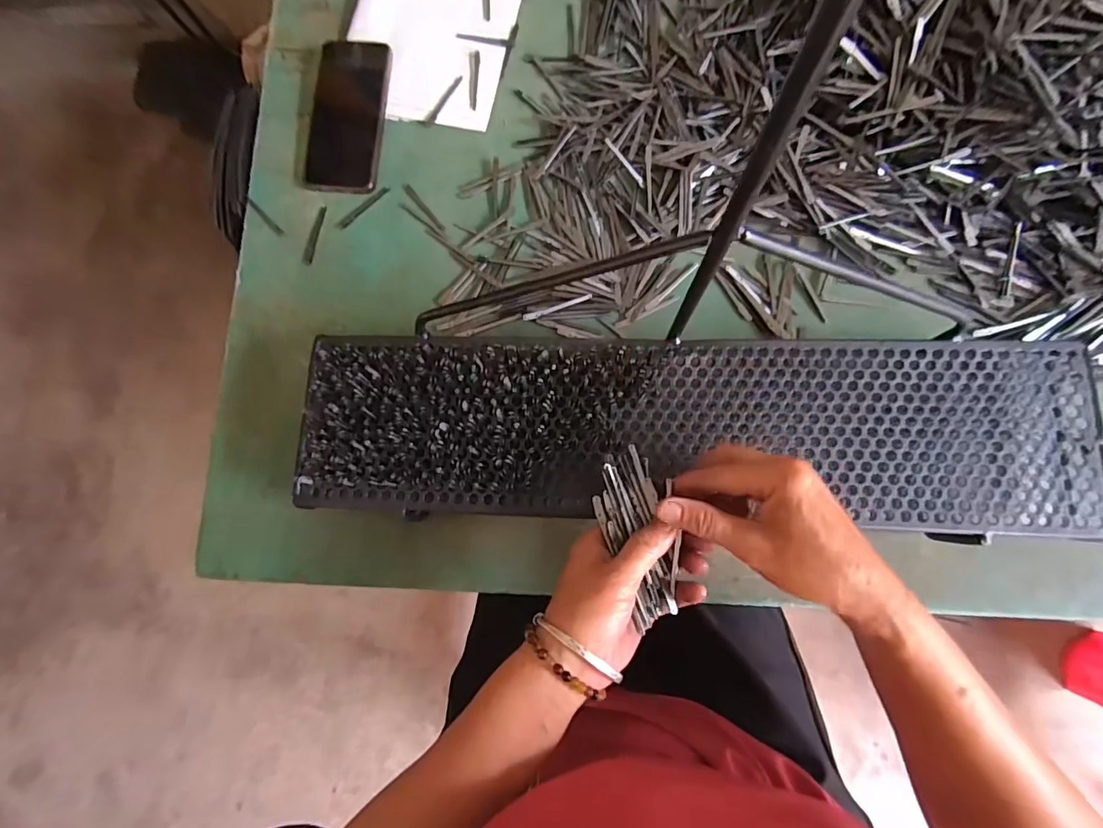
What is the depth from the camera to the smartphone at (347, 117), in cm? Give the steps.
Edges: (356, 41), (338, 192)
Real span across the line of sight ≈ 15.8 cm
Span in pixels = √((356 - 338)² + (192 - 41)²) = 152 px
Focal length ≈ 490 px
Distance from the camera = focal length · real span / span in pixels = 490 · 15.8 / 152 = 50.9 cm
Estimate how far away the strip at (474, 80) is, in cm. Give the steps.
Edges: (474, 50), (473, 110)
Real span across the line of sight ≈ 6.3 cm
Span in pixels = √((474 - 473)² + (110 - 50)²) = 60 px
Distance from the camera = focal length · real span / span in pixels = 490 · 6.3 / 60 = 51.5 cm
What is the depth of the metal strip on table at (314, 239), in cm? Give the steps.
Edges: (322, 206), (305, 264)
Real span across the line of sight ≈ 6.2 cm
Span in pixels = √((322 - 305)² + (264 - 206)²) = 60 px
Distance from the camera = focal length · real span / span in pixels = 490 · 6.2 / 60 = 50.6 cm
